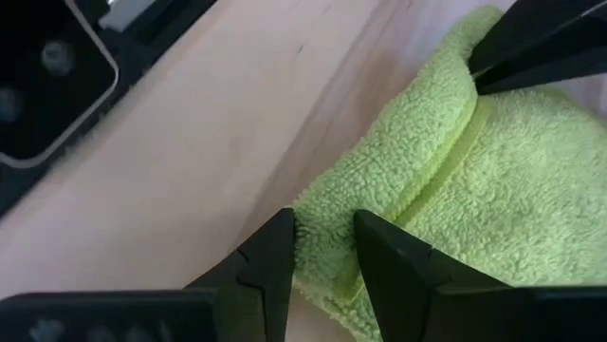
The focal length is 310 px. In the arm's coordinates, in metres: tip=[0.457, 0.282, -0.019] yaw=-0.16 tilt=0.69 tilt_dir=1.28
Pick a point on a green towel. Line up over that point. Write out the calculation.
Green towel: pixel (475, 167)
Spot straight below the gripper: (330, 224)
Error right in the picture ≈ 0.061 m
Error up in the picture ≈ 0.025 m
Picture right, in the arm's axes = (cos(yaw), sin(yaw)) = (cos(-0.16), sin(-0.16)) = (0.987, -0.159)
Picture up, in the arm's axes = (-sin(yaw), cos(yaw)) = (0.159, 0.987)
Move = error right * picture right + error up * picture up = 0.061 * (0.987, -0.159) + 0.025 * (0.159, 0.987) = (0.064, 0.015) m
Target = tip + move = (0.457, 0.282) + (0.064, 0.015) = (0.521, 0.297) m
Distance to move = sqrt(0.064^2 + 0.015^2) = 0.066 m
Lined up before the move (within 0.02 m)? 0.066 >= 0.02, so no
